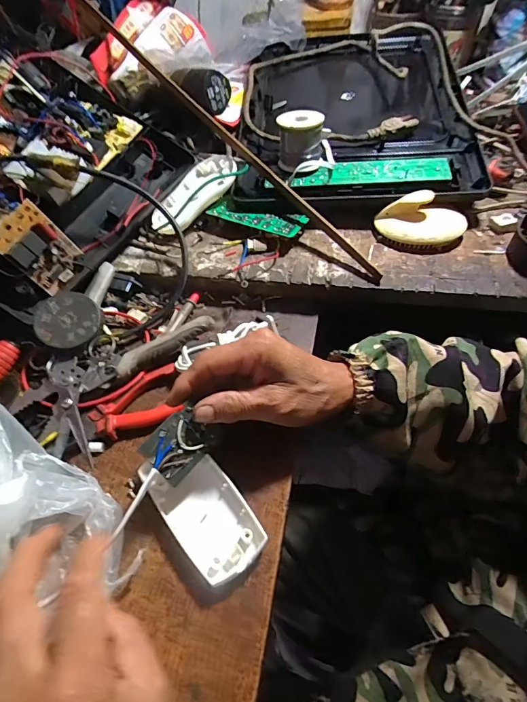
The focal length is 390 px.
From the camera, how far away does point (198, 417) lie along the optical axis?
0.293m

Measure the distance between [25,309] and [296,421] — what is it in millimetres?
307

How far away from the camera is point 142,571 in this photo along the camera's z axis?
0.935ft

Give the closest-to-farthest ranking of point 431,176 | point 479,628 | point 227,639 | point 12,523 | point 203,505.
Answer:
1. point 12,523
2. point 227,639
3. point 203,505
4. point 479,628
5. point 431,176

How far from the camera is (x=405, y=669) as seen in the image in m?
0.425

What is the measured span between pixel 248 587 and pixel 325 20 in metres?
0.891

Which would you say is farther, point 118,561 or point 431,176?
point 431,176

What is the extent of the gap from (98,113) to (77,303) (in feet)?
0.847

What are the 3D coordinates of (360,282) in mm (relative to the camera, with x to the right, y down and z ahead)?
(99, -70, 404)

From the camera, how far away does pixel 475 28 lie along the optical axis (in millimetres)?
638

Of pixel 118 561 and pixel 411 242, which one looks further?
pixel 411 242

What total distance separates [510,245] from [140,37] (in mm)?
627

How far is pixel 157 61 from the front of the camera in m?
0.587

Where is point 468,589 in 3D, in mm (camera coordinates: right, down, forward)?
(231, 269, 444)

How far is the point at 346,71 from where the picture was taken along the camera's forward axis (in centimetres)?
69.0

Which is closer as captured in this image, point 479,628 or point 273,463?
point 273,463

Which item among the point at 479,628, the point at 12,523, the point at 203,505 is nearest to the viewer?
the point at 12,523

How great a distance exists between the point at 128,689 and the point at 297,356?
219 mm

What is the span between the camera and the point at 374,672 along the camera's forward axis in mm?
430

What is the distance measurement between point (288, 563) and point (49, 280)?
0.488 m

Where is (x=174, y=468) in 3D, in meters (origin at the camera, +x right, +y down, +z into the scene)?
(-0.065, 0.086, 0.289)

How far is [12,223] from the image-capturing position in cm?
38.1

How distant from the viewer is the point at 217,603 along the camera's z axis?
0.271 m
